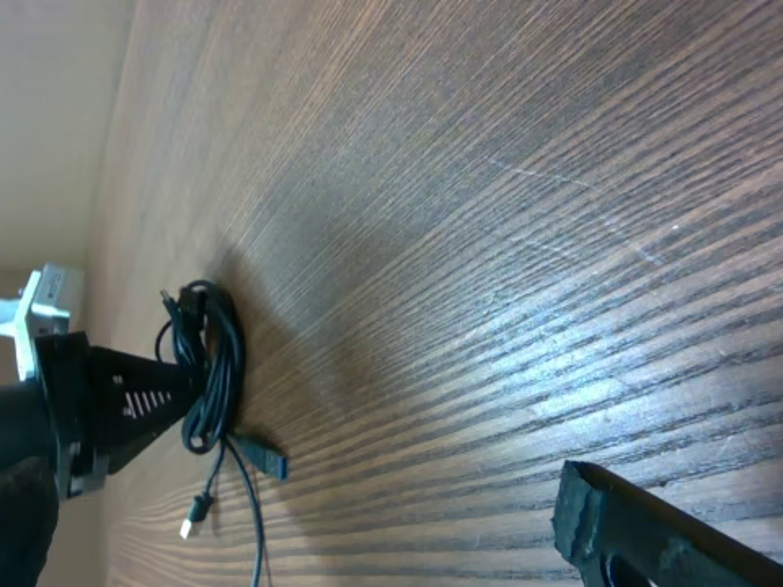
Looking at this frame, should the TCP go left to align with the small plug located at (201, 503)? yes
As viewed from the wrist camera, by how much is the small plug located at (201, 503) above or below the gripper's line? Tell me briefly. You need 21.5 cm down.
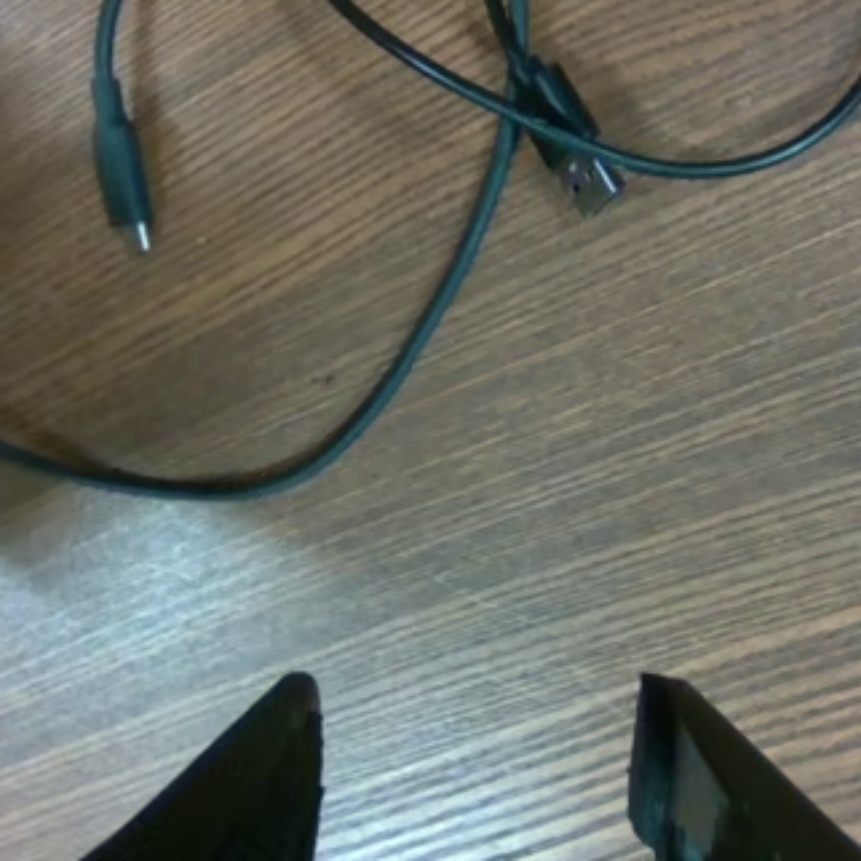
Looking at this frame, should the TCP go left to align with the small plug located at (118, 161)? yes
As viewed from the wrist camera, by how much is the small plug located at (118, 161) above or below the gripper's line? Tell me briefly. You need 3.7 cm up.
